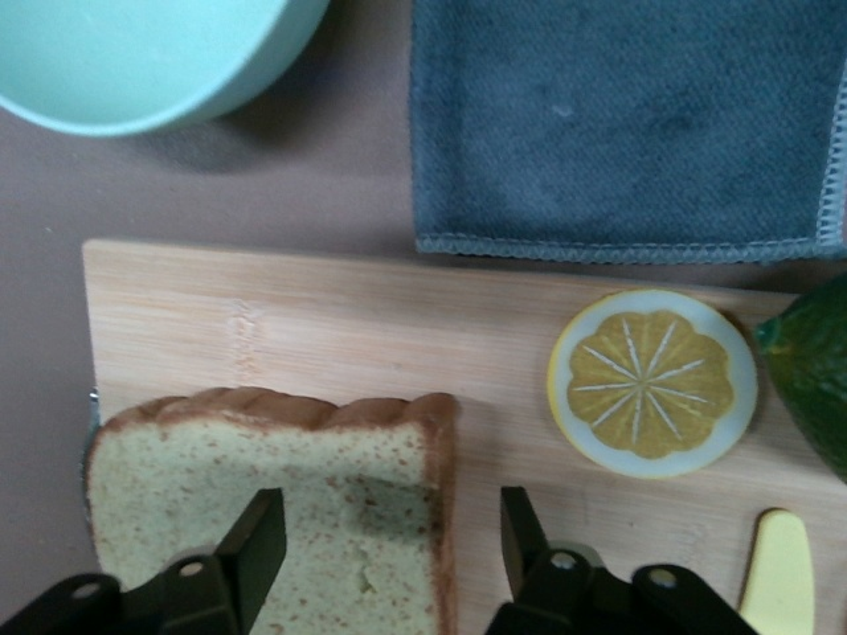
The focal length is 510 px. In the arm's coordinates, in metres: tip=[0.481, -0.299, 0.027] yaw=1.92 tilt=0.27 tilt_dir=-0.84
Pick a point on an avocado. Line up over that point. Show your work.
Avocado: at (815, 384)
Going straight down, the gripper lands at: (393, 504)
Gap right in the image ≈ 0.100 m
Gap up in the image ≈ 0.056 m
Image right, in the arm's axes = (cos(yaw), sin(yaw)) = (cos(1.92), sin(1.92)) = (-0.342, 0.940)
Image up, in the arm's axes = (-sin(yaw), cos(yaw)) = (-0.940, -0.342)
Move = gap right × image right + gap up × image up = 0.100 × (-0.342, 0.940) + 0.056 × (-0.940, -0.342) = (-0.087, 0.075) m
New position = tip + move = (0.481, -0.299) + (-0.087, 0.075) = (0.394, -0.224) m
Distance to move = √((-0.087)² + 0.075²) = 0.115 m
Lined up before the move (within 0.02 m)? 0.115 ≥ 0.02, so no
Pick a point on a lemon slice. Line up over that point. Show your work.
Lemon slice: at (653, 381)
Going straight down, the gripper lands at: (393, 504)
Gap right in the image ≈ 0.077 m
Gap up in the image ≈ 0.042 m
Image right, in the arm's axes = (cos(yaw), sin(yaw)) = (cos(1.92), sin(1.92)) = (-0.342, 0.940)
Image up, in the arm's axes = (-sin(yaw), cos(yaw)) = (-0.940, -0.342)
Move = gap right × image right + gap up × image up = 0.077 × (-0.342, 0.940) + 0.042 × (-0.940, -0.342) = (-0.066, 0.058) m
New position = tip + move = (0.481, -0.299) + (-0.066, 0.058) = (0.415, -0.241) m
Distance to move = √((-0.066)² + 0.058²) = 0.088 m
Lined up before the move (within 0.02 m)? 0.088 ≥ 0.02, so no
